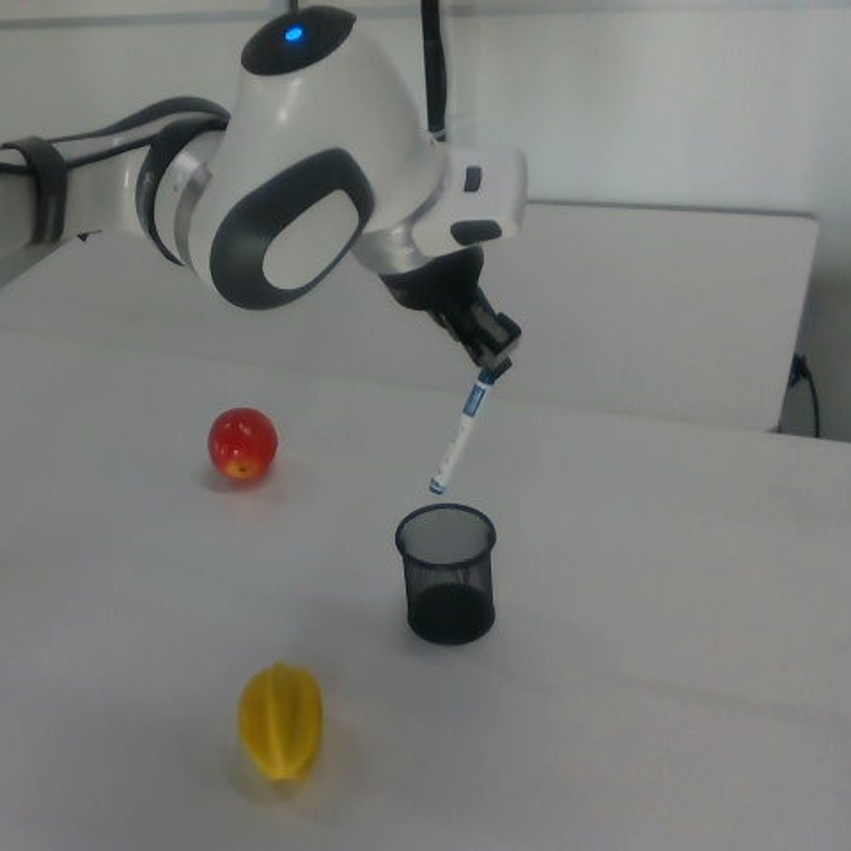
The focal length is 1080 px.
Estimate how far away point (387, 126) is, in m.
0.65
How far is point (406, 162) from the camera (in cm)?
67.3
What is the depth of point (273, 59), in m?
0.61
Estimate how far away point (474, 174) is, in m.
0.71
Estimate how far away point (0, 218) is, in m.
0.64
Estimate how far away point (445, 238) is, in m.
0.71
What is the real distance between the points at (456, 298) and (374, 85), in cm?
19.1
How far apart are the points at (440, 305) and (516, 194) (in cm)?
10.8
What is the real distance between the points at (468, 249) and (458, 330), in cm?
8.1
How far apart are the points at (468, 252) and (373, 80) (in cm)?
17.0
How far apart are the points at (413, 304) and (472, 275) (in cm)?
4.6
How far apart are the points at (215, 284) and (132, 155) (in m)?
0.11
